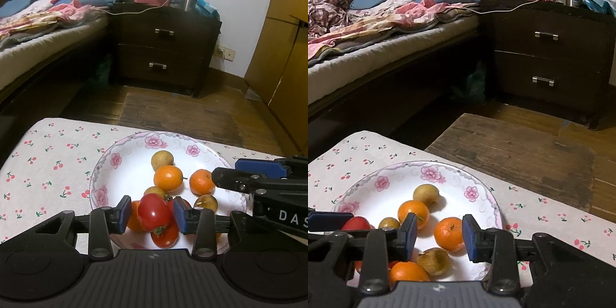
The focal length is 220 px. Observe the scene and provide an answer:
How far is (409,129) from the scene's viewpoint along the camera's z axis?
0.641 meters

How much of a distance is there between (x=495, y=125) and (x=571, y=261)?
1.196 ft

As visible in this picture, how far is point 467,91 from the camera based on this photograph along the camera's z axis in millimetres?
926

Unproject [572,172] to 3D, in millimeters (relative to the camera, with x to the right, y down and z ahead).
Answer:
(171, 25, 315)

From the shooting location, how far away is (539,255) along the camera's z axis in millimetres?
75

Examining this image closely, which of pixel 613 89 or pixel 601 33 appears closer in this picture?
pixel 601 33

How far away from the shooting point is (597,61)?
68.8 centimetres

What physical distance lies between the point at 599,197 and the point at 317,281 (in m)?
0.734

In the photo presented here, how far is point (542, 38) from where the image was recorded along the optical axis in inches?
29.62

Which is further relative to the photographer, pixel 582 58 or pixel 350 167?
pixel 582 58

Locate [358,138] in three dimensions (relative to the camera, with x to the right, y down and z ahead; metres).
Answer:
(-0.192, -0.030, 0.386)

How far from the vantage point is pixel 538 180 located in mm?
308

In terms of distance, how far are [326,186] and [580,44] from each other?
2.953ft

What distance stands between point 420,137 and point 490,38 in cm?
53.6

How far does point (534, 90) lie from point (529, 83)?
3.5 centimetres

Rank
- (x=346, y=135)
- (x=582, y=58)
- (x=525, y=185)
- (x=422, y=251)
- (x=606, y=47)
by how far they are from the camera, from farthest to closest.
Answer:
(x=582, y=58), (x=606, y=47), (x=346, y=135), (x=525, y=185), (x=422, y=251)

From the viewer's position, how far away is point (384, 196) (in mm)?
260

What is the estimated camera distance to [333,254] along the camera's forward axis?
2.47 inches

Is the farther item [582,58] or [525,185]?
[582,58]

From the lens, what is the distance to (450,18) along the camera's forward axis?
26.50 inches

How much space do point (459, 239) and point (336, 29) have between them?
1161mm

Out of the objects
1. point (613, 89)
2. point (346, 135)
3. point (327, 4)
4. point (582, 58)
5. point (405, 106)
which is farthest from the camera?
point (613, 89)

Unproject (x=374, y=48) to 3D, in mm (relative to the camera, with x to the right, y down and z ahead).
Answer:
(-188, -240, 433)
